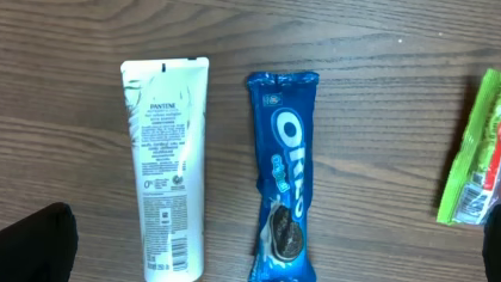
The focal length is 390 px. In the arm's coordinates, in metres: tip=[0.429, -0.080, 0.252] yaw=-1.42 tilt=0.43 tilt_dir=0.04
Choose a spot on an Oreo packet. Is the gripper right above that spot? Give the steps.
Oreo packet: pixel (282, 93)
Where the gripper would land: (261, 121)
Gap right in the image ≈ 0.018 m
Gap up in the image ≈ 0.023 m
Image right, in the arm's axes = (cos(yaw), sin(yaw)) = (cos(-1.42), sin(-1.42)) = (0.150, -0.989)
Image up, in the arm's axes = (-sin(yaw), cos(yaw)) = (0.989, 0.150)
Move = gap right * image right + gap up * image up = 0.018 * (0.150, -0.989) + 0.023 * (0.989, 0.150) = (0.025, -0.014) m
Target = tip + move = (0.429, -0.080) + (0.025, -0.014) = (0.454, -0.094) m
Length of the move = sqrt(0.025^2 + (-0.014)^2) = 0.029 m
Lined up (within 0.02 m)? 0.029 >= 0.02, so no
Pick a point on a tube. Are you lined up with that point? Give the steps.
Tube: pixel (166, 83)
Where the gripper would land: (261, 121)
Gap right in the image ≈ -0.082 m
Gap up in the image ≈ 0.031 m
Image right, in the arm's axes = (cos(yaw), sin(yaw)) = (cos(-1.42), sin(-1.42)) = (0.150, -0.989)
Image up, in the arm's axes = (-sin(yaw), cos(yaw)) = (0.989, 0.150)
Move = gap right * image right + gap up * image up = -0.082 * (0.150, -0.989) + 0.031 * (0.989, 0.150) = (0.018, 0.086) m
Target = tip + move = (0.429, -0.080) + (0.018, 0.086) = (0.447, 0.006) m
Length of the move = sqrt(0.018^2 + 0.086^2) = 0.088 m
Lined up (within 0.02 m)? 0.088 >= 0.02, so no
